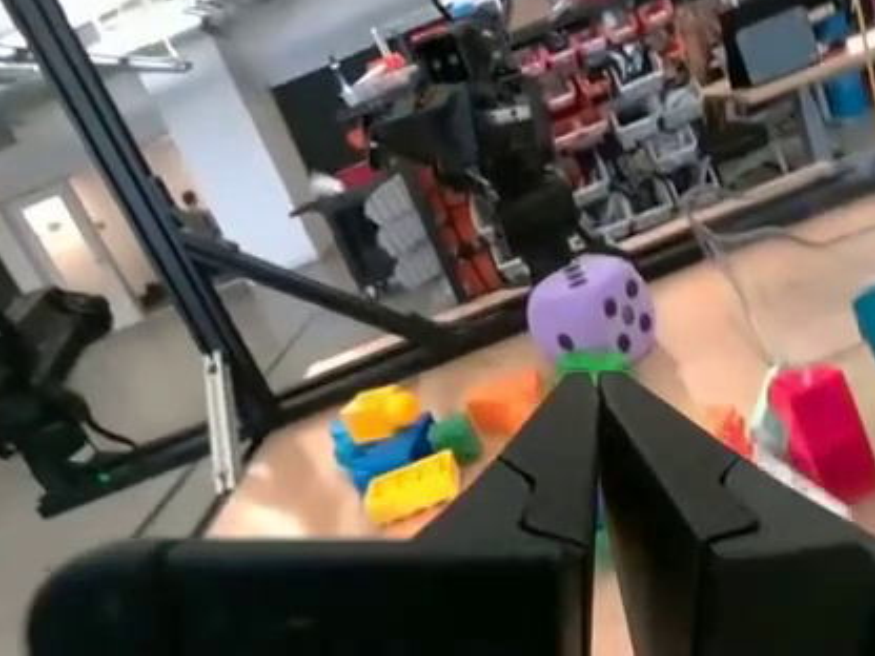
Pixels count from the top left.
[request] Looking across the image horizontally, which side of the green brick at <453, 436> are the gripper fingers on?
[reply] Right.
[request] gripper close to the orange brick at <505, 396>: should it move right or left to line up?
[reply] Left.
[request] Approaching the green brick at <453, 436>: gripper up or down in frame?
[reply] Down.
